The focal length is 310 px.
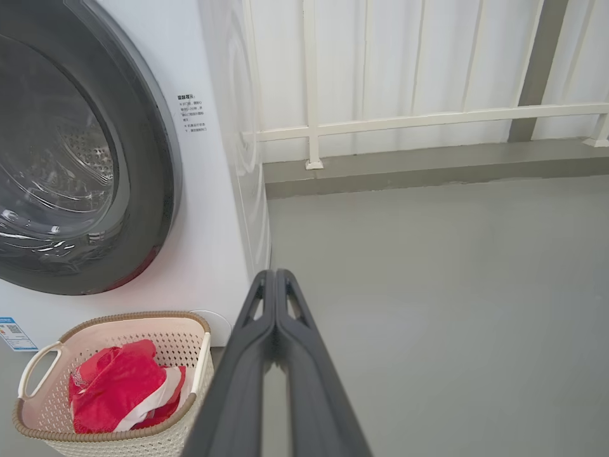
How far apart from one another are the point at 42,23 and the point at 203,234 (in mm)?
322

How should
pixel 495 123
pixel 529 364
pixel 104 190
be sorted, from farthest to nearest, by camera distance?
pixel 495 123, pixel 529 364, pixel 104 190

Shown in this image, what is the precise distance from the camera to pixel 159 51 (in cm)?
37.2

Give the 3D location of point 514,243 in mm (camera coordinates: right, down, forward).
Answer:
(601, 45, 972)

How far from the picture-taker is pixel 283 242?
1040mm

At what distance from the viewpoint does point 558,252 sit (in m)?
0.916

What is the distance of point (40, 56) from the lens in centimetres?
36.9

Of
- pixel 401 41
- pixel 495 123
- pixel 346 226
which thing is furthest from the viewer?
pixel 495 123

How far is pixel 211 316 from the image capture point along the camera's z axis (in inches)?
23.09

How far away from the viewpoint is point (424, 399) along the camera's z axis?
1.826 ft

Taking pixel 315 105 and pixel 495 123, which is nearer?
pixel 315 105

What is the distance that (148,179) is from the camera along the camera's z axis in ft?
1.321

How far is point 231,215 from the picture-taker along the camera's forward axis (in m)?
0.482

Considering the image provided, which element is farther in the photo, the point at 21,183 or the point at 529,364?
the point at 529,364

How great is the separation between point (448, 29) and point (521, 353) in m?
1.207

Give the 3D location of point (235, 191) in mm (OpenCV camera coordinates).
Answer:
(-109, -58, 485)

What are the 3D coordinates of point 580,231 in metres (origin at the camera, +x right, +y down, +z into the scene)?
(0.811, 0.012, 1.001)

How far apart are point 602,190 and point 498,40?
0.684 m

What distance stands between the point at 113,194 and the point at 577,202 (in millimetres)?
1404

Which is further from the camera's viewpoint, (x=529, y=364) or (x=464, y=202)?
(x=464, y=202)

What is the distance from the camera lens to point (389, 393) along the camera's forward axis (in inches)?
22.31

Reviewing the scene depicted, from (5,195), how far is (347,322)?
722 millimetres

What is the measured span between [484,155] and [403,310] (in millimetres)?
968
